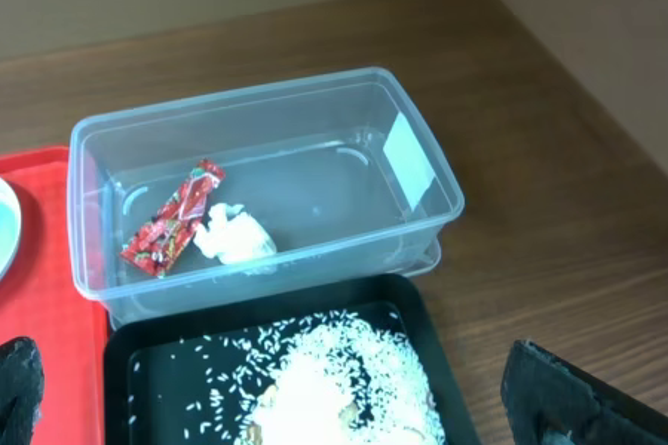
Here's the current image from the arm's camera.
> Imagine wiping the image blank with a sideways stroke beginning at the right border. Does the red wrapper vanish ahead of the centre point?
no
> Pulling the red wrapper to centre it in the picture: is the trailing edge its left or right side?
left
